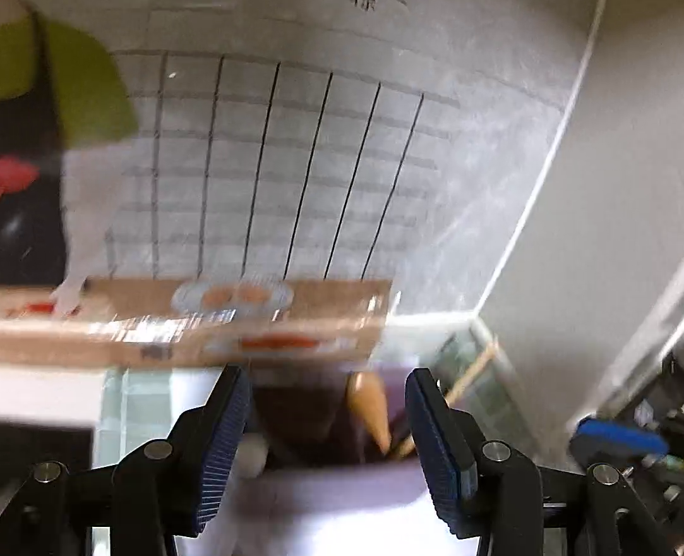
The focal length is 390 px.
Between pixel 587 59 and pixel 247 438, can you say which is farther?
pixel 587 59

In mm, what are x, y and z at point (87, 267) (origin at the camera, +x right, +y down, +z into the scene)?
(-225, -9, 290)

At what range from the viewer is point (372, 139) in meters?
0.307

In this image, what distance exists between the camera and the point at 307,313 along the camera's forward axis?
404 mm

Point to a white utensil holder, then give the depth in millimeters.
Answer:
(343,529), 292 millimeters

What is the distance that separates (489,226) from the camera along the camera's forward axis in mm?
412

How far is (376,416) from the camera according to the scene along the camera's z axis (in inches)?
11.80

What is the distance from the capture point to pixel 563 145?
1.175ft

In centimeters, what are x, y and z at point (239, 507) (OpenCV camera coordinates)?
(-8.6, 19.9, 28.5)

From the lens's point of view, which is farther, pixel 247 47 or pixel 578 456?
pixel 247 47

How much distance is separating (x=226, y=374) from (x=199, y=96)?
216 millimetres

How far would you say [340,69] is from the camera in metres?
0.260

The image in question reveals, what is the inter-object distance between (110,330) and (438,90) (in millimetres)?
376

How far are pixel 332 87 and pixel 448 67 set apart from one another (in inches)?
4.04

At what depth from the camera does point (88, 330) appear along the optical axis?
1.058 ft

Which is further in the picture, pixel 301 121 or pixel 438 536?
pixel 438 536

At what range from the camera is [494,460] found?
73 millimetres

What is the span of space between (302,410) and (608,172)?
35.9cm
